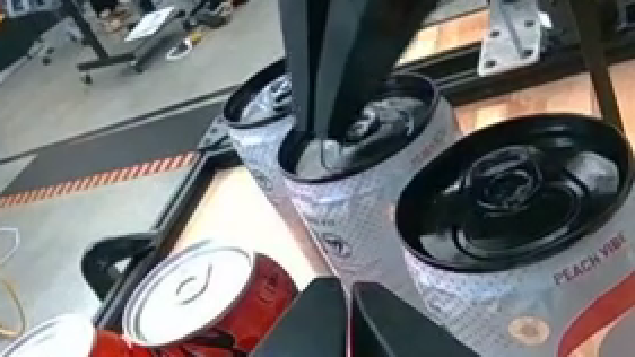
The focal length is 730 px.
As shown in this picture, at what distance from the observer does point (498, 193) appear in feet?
0.558

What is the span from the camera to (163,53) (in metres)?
4.324

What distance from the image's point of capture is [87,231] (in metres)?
2.849

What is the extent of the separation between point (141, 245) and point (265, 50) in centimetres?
303.5

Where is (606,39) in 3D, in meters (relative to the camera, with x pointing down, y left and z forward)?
(-0.104, -0.216, 0.559)

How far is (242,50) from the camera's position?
12.282ft

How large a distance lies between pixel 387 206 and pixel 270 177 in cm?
6.5

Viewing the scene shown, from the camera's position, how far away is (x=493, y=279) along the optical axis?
0.152 meters

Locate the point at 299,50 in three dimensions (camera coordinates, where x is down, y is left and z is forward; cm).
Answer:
(-3.5, 0.5, 20.0)

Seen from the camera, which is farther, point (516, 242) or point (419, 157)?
point (419, 157)

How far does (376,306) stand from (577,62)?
20.42 inches

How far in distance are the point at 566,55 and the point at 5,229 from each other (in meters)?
3.142

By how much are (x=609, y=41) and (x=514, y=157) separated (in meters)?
0.428

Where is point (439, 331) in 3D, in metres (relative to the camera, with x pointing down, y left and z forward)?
(0.018, -0.014, 0.087)

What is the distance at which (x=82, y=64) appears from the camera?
4910 mm

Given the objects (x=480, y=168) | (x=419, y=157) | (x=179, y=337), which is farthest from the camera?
(x=179, y=337)

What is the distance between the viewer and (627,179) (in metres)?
0.155

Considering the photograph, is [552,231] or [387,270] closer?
[552,231]

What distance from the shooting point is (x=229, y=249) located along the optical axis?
0.269 meters

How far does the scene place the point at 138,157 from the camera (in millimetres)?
3236

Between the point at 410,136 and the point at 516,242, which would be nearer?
the point at 516,242

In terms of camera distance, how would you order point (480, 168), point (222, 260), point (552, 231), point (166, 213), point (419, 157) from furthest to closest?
point (166, 213)
point (222, 260)
point (419, 157)
point (480, 168)
point (552, 231)

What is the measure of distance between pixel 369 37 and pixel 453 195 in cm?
4.7
